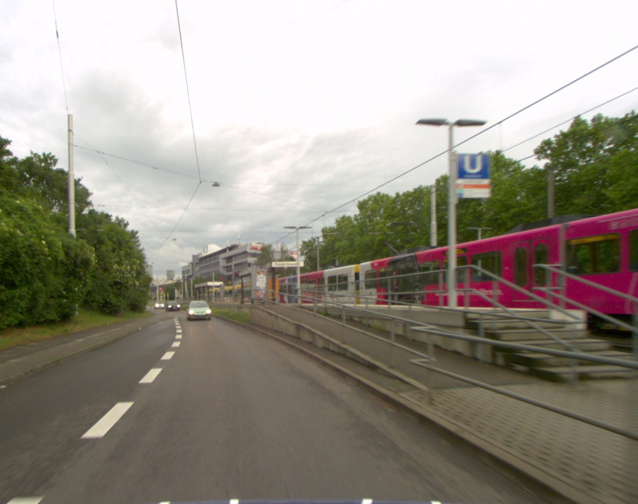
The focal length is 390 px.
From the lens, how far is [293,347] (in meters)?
11.6

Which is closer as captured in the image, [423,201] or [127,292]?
[127,292]

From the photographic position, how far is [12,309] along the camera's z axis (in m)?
12.0

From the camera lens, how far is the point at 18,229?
38.4 feet

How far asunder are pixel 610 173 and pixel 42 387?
39.6 metres

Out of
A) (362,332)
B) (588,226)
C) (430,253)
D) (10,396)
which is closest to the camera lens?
(10,396)

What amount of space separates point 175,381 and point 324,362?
3.40 metres

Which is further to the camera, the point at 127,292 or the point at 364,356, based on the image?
the point at 127,292

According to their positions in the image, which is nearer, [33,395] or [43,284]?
[33,395]

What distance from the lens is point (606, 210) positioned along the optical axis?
39.6 meters

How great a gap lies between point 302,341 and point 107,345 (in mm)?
7896

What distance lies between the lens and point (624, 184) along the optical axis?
32906mm

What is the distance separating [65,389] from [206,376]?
9.43 ft

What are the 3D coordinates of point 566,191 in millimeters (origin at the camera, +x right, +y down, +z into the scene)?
(21512, -5028, 42662)

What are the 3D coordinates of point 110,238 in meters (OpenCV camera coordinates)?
(-15.61, -1.10, 27.13)

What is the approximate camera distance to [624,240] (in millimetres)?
12638

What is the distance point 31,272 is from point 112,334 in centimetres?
525

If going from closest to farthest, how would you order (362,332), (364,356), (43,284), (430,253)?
(364,356), (362,332), (43,284), (430,253)

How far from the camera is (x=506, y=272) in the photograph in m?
16.0

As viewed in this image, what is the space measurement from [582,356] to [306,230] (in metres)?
14.5

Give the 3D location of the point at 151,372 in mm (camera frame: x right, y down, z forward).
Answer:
(-3987, 2828, 8452)

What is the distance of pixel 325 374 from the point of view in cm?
814

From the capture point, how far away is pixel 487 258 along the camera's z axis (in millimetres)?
20379
